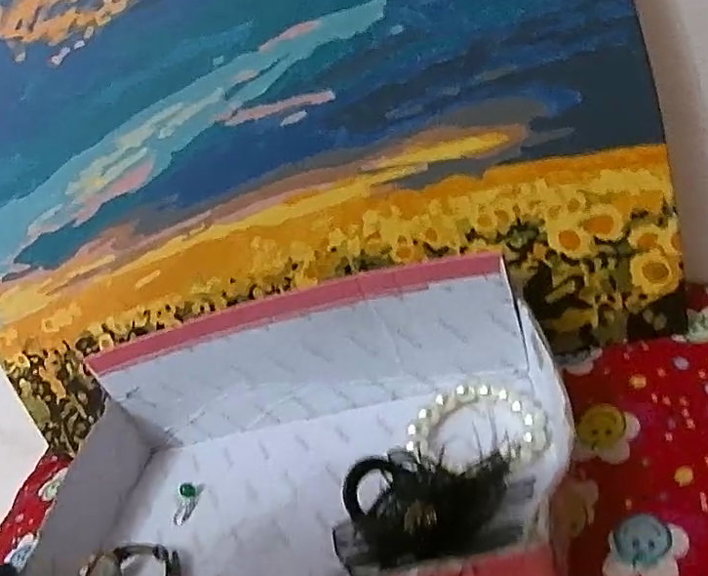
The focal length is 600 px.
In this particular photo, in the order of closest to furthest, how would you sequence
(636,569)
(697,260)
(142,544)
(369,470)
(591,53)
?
1. (636,569)
2. (369,470)
3. (591,53)
4. (142,544)
5. (697,260)

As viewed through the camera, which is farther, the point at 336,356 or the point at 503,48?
the point at 336,356

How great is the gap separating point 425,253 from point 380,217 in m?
0.033

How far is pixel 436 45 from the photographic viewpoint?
0.305m

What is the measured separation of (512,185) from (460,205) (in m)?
0.031

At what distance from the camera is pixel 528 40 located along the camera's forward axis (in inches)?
11.60

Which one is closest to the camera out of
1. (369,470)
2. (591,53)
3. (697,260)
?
(369,470)

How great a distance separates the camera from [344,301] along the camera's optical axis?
0.332m

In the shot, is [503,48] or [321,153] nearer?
[503,48]

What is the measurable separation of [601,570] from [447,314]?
15.9cm

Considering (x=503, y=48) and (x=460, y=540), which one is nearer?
(x=460, y=540)

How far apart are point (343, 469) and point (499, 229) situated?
0.535 ft

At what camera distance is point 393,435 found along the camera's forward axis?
334mm

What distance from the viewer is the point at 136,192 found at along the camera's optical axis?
364 mm

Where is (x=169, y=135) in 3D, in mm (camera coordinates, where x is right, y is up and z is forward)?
(-110, 98, 347)

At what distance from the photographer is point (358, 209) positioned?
13.69 inches

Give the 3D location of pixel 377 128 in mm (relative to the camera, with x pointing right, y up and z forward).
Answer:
(12, 90, 328)

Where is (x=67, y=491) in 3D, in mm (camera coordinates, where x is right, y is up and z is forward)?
(-182, -117, 329)

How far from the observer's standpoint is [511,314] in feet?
1.041

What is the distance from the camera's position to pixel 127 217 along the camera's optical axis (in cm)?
37.1

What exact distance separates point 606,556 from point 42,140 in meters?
0.408

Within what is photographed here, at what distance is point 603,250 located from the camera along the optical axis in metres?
0.329

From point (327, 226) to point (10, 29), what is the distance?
0.855 feet
